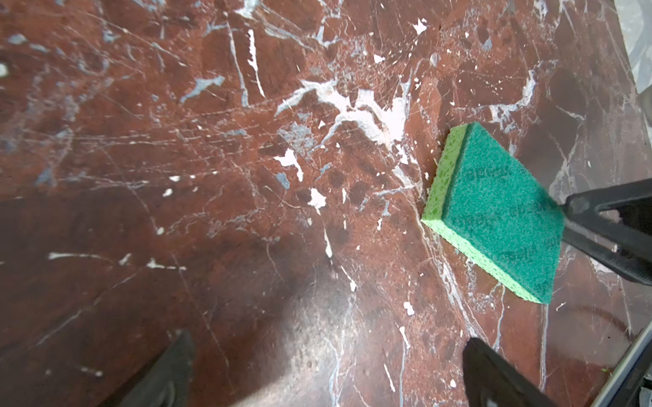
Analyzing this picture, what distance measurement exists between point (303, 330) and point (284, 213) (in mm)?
53

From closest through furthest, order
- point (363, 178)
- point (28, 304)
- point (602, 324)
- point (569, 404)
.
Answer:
point (28, 304)
point (363, 178)
point (569, 404)
point (602, 324)

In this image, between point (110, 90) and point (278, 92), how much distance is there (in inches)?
2.74

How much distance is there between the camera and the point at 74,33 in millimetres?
108

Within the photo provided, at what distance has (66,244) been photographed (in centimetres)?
10.2

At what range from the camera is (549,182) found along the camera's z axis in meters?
0.26

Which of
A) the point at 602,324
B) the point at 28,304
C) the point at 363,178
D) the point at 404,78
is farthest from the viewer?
the point at 602,324

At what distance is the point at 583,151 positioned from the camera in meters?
0.29

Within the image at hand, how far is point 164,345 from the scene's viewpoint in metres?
0.11

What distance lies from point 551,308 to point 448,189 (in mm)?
153

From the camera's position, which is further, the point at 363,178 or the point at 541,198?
the point at 541,198

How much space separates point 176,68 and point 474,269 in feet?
0.68

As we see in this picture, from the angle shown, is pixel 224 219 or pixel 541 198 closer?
pixel 224 219

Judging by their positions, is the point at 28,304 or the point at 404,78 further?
the point at 404,78

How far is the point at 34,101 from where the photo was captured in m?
0.10

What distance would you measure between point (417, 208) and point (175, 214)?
13.4 cm

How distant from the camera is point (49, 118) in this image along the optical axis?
0.336 ft

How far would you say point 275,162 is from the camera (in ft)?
0.46

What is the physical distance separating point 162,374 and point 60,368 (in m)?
0.05

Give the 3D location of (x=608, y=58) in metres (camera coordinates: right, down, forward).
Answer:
(0.355, -0.171, 0.355)

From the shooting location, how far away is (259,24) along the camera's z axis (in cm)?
14.3

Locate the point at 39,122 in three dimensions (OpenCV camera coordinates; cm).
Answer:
(-10.2, -2.7, 10.1)

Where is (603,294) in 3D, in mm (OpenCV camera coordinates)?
(268, 82, 283)
